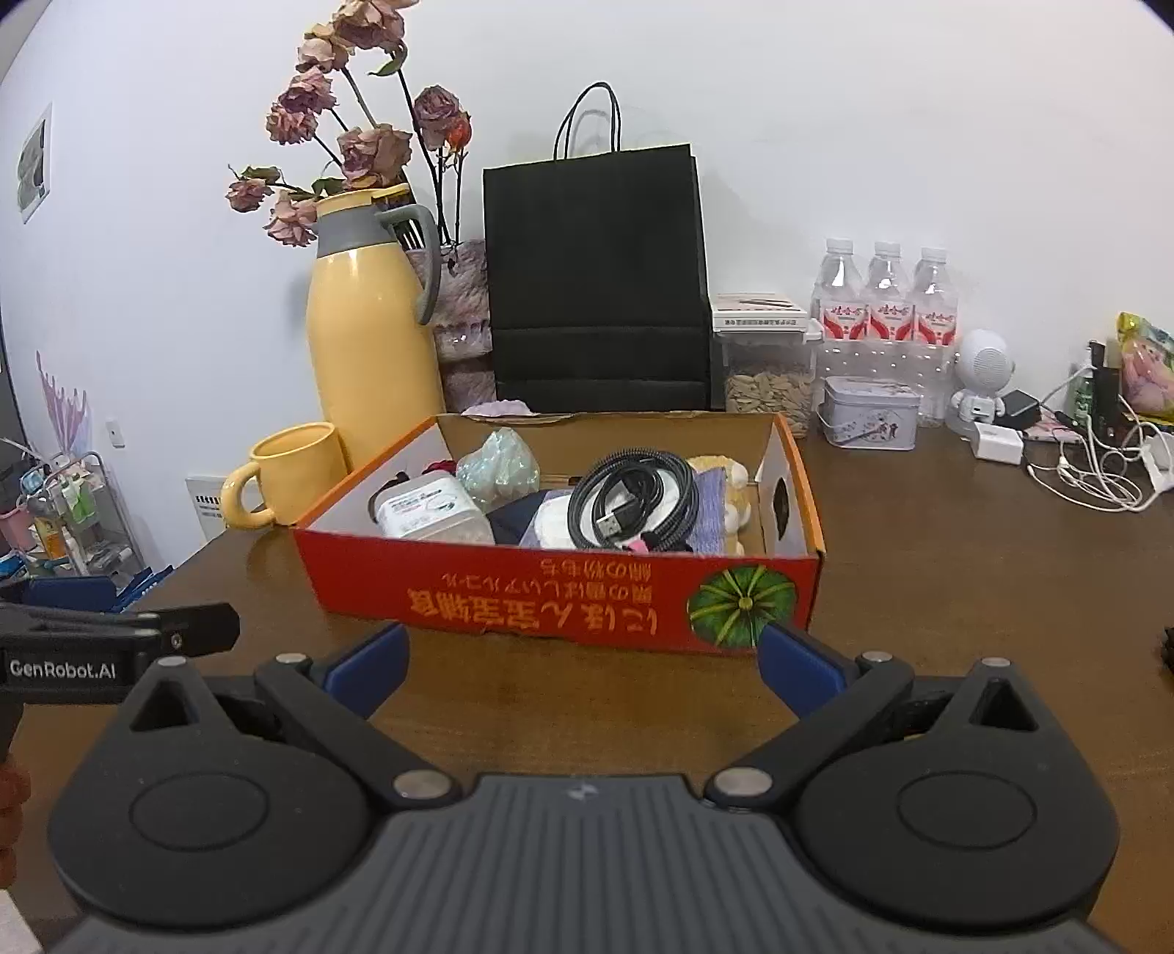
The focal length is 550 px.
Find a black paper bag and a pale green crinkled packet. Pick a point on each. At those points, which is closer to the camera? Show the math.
Black paper bag: pixel (599, 278), depth ≈ 57.3 cm
Pale green crinkled packet: pixel (503, 458), depth ≈ 42.1 cm
Comparison: 42.1 < 57.3
Closer: pale green crinkled packet
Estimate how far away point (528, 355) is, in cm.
63.5
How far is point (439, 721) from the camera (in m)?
0.267
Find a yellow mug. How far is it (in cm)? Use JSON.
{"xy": [298, 472], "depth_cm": 46.7}
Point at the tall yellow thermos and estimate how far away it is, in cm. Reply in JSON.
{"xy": [367, 329], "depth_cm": 49.7}
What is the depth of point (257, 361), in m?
0.890
